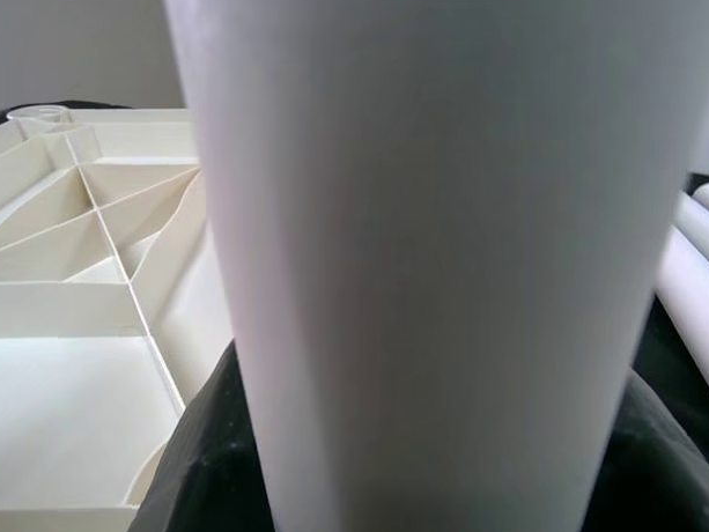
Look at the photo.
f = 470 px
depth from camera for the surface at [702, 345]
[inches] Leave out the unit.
8.1
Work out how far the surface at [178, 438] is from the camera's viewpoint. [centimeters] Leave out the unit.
6.4
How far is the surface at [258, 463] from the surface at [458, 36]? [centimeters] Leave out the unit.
5.5
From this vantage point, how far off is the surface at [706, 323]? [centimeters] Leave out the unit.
21.5
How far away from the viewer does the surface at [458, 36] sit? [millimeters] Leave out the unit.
42
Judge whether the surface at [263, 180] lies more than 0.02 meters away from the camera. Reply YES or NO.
YES
